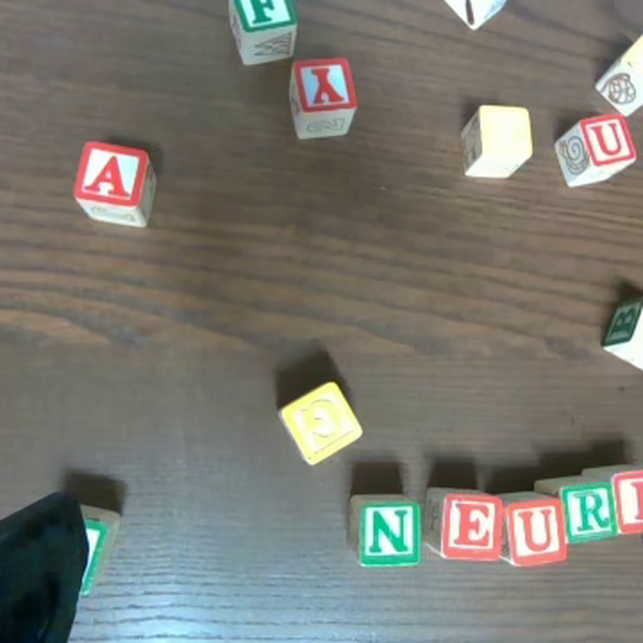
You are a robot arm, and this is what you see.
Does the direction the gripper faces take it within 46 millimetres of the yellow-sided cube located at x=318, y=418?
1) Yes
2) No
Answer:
2) No
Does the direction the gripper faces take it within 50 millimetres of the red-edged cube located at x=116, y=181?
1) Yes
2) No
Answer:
2) No
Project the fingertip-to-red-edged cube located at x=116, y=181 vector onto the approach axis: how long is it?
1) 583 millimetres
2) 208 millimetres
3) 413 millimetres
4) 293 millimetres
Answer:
2) 208 millimetres
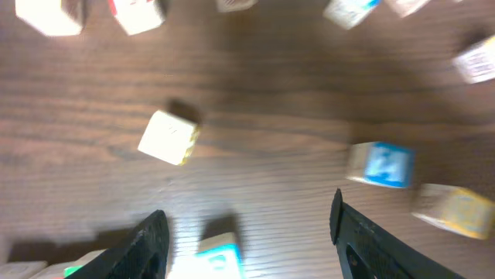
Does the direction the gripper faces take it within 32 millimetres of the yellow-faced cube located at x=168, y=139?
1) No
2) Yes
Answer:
1) No
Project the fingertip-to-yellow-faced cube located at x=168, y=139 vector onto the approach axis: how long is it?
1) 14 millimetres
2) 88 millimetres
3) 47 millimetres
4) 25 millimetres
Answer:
2) 88 millimetres
